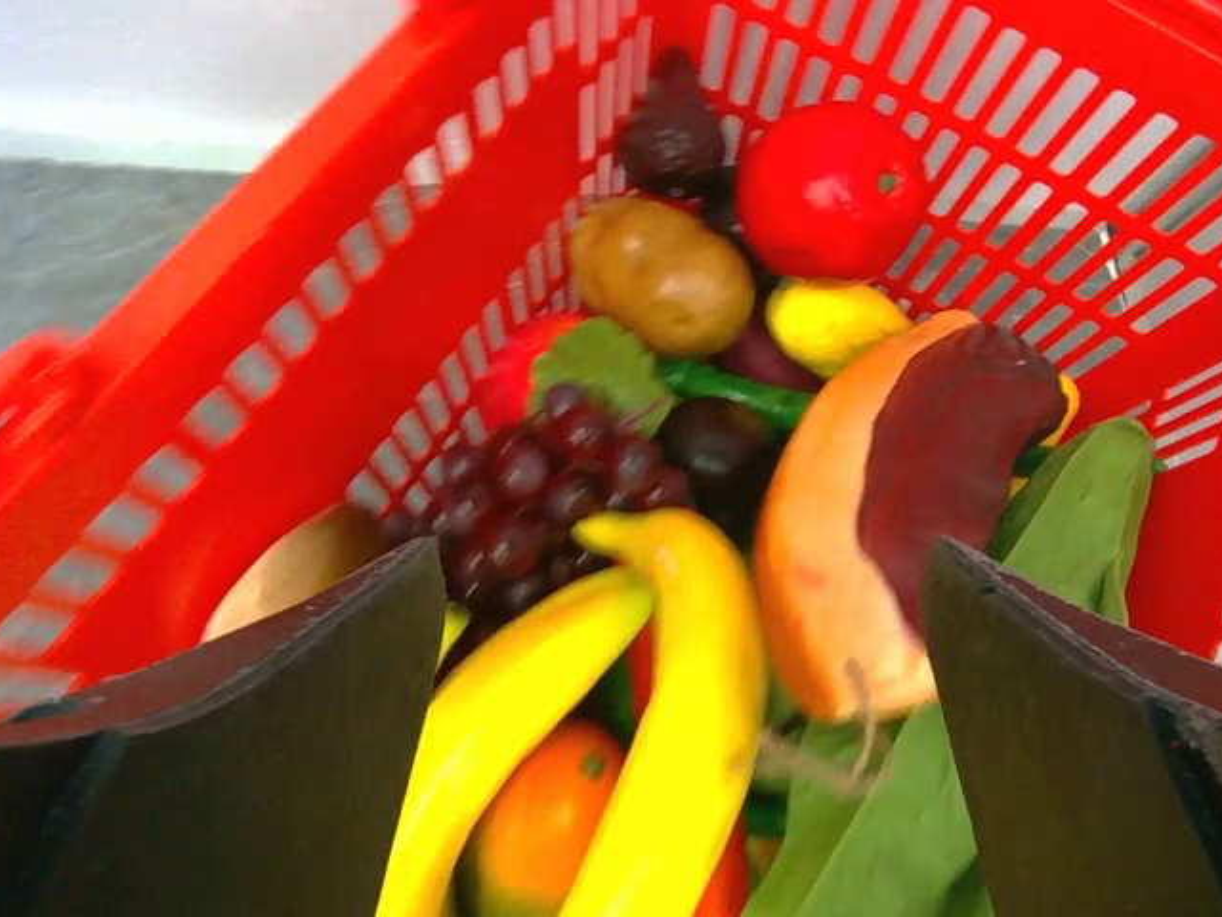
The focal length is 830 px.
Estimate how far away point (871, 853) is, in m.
0.225
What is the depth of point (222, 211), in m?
0.198
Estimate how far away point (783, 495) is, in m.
0.282
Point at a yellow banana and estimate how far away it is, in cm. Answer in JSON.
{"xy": [524, 679], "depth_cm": 24.7}
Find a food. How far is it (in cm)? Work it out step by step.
Position in the image: (663, 276)
Edge pixels: (582, 220), (741, 329)
Apparent span = sqrt((741 - 582)**2 + (329 - 220)**2) = 193 px
Actual span ~ 8.5 cm
Depth = focal length * actual span / apparent span = 830 * 8.5 / 193 = 36.6 cm
